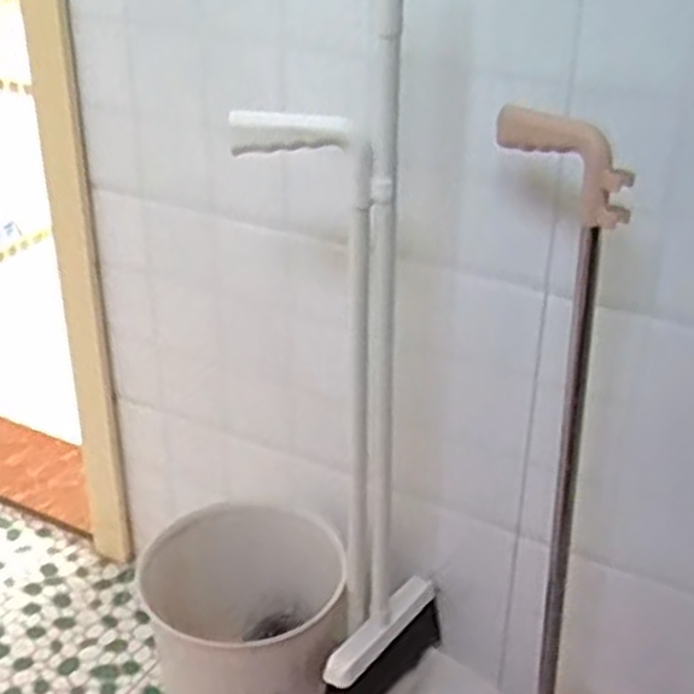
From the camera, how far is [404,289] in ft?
3.26

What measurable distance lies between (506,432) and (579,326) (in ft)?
0.78

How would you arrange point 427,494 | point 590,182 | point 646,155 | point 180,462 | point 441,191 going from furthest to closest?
point 180,462 → point 427,494 → point 441,191 → point 646,155 → point 590,182

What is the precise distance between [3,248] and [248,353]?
4.040 feet

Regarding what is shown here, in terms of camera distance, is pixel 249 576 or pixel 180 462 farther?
pixel 180 462

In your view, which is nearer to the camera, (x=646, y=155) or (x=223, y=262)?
(x=646, y=155)

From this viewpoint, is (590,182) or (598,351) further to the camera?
(598,351)

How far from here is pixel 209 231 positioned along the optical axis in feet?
3.55

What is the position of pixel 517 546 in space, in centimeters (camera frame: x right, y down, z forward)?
(18.9, 22.1, 105.5)

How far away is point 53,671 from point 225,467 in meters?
0.33

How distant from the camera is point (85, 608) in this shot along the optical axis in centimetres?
132.2

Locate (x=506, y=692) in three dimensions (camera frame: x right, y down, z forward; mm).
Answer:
(191, 413, 1142)

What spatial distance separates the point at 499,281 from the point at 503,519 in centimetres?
28.1

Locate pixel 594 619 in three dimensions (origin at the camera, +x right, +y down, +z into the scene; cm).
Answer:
(27.6, 30.4, 106.0)

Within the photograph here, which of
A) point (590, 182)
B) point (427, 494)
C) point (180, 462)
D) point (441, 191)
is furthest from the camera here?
point (180, 462)

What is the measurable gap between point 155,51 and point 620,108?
19.48 inches

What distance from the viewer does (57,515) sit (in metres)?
1.49

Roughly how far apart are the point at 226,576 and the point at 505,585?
33.6 centimetres

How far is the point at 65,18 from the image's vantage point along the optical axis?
40.75 inches

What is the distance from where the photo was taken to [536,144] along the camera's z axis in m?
0.75

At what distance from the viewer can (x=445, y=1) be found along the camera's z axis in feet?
2.67

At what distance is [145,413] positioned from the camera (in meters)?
1.26

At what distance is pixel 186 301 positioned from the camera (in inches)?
45.19
